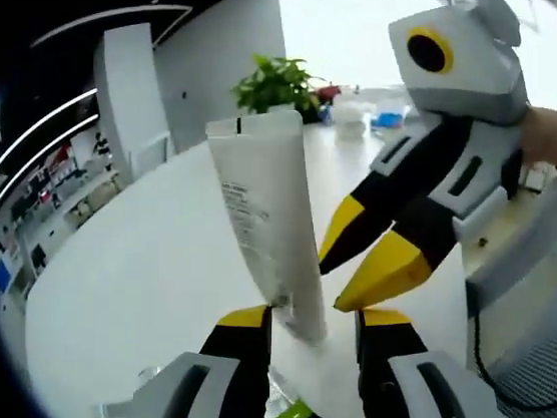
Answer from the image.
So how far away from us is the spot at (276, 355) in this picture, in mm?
161mm
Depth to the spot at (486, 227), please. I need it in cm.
5.7cm
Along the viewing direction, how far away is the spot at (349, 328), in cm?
16.8cm
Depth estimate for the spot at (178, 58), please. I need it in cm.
227.4cm
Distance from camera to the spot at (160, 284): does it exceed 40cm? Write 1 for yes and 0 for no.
0
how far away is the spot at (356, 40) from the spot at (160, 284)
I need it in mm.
2333mm
